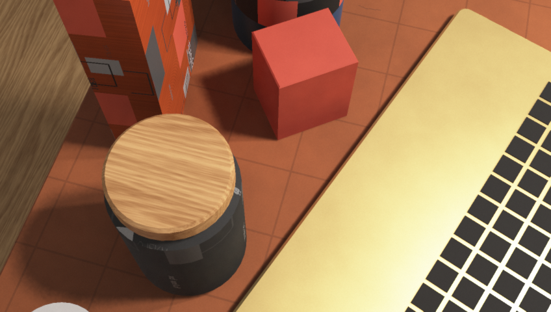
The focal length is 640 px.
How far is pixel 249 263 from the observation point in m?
0.432

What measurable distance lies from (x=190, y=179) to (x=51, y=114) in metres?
1.059

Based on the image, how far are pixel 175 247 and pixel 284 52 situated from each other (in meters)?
0.157

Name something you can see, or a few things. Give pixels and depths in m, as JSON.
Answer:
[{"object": "block", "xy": [303, 72], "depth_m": 0.416}, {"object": "jar", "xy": [177, 202], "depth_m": 0.325}]

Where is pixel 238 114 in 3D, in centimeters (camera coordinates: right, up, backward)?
(-2.8, 3.1, -48.4)

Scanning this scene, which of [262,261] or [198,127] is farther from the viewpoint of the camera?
[262,261]

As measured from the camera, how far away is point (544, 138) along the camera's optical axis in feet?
1.523

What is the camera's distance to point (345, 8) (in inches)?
20.90

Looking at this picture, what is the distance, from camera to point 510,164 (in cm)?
45.3

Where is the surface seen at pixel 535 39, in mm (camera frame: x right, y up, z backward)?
(209, 94, -519)

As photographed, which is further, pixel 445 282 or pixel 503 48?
pixel 503 48

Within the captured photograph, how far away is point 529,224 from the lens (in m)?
0.434

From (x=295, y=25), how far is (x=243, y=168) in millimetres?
107

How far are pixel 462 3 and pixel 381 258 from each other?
0.239 m

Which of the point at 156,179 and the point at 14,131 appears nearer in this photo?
the point at 156,179

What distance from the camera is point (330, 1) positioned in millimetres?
460

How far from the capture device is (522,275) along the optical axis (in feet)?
1.369

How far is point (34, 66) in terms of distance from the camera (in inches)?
53.31
